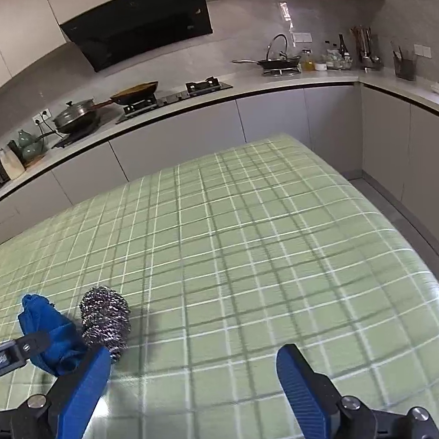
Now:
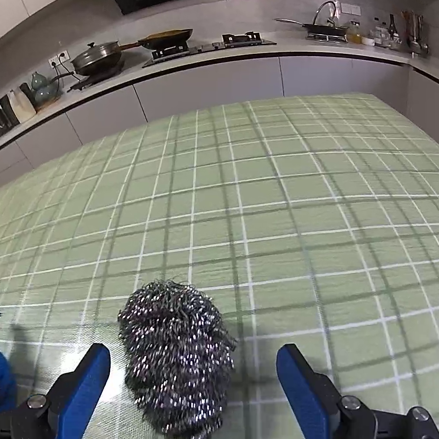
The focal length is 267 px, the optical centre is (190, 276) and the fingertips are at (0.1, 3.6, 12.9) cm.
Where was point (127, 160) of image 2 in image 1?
[95, 222]
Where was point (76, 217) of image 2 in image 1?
[63, 263]
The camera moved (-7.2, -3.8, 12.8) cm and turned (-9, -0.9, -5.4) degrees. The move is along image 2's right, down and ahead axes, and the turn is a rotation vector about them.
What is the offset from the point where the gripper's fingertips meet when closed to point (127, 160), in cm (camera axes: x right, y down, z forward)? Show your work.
Match in image 1: (95, 222)
Lens distortion: too large to triangulate
Depth ~ 27.6 cm
Right of the camera ~ -7.2 cm
Down from the camera ~ -13.1 cm
Offset = (right, down, depth) - fingertips = (-7.2, -13.1, 27.6) - (0.1, 3.6, 12.9) = (-7.3, -16.7, 14.7) cm
Is that point where the fingertips would close? no
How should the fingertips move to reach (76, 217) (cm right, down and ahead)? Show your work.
Match in image 1: (63, 263)
Lens distortion: too large to triangulate
Depth ~ 23.6 cm
Right of the camera ~ -11.0 cm
Down from the camera ~ -5.7 cm
Offset = (right, down, depth) - fingertips = (-11.0, -5.7, 23.6) - (0.1, 3.6, 12.9) = (-11.1, -9.3, 10.7) cm
Is that point where the fingertips would close? no
